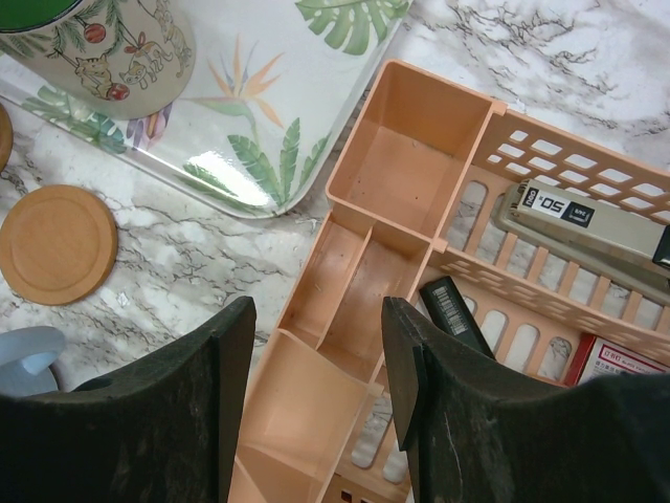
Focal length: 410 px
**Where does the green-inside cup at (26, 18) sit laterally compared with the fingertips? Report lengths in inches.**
That's 5.7 in left.

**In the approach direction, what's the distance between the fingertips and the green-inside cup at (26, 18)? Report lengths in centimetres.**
Around 13.9 cm forward.

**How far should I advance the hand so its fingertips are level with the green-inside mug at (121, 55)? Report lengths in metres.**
Still 0.168 m.

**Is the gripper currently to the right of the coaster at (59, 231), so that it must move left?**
Yes

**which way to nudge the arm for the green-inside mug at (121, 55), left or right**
Looks like left.

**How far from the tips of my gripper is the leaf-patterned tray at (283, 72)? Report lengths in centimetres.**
The leaf-patterned tray at (283, 72) is 22.5 cm away.

